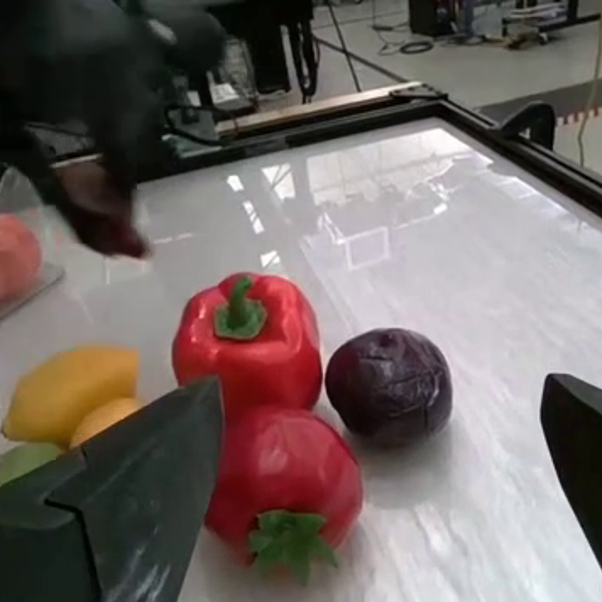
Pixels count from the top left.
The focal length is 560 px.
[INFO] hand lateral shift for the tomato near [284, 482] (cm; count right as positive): -3
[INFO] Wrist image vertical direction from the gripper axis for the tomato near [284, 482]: down
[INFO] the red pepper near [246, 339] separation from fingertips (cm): 17
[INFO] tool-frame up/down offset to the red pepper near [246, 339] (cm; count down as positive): 5
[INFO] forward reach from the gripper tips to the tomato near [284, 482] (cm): 8
